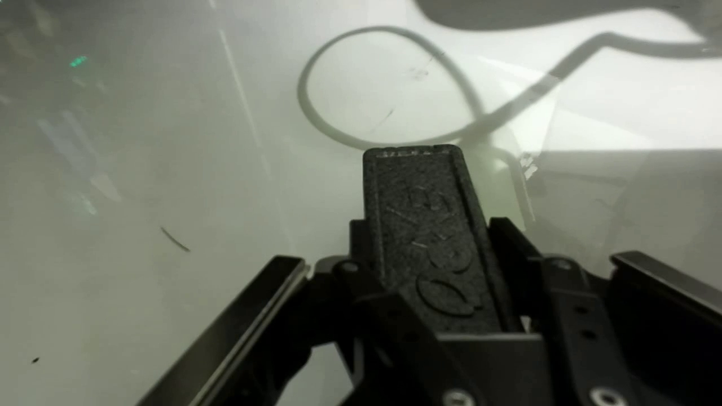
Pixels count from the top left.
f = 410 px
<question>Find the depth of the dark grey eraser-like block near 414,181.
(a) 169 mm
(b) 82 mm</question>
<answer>a</answer>
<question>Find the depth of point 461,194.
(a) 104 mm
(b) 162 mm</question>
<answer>b</answer>
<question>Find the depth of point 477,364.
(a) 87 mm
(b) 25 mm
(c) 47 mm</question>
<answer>a</answer>
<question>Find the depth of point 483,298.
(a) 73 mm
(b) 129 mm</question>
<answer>b</answer>
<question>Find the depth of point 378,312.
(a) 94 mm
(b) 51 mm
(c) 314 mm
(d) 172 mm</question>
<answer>a</answer>
